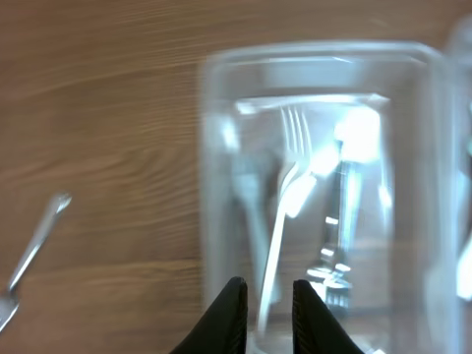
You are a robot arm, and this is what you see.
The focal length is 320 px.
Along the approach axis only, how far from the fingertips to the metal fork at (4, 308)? 18 cm
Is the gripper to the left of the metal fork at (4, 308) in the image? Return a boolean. False
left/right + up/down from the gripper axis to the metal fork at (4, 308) 30 cm left, then 22 cm down
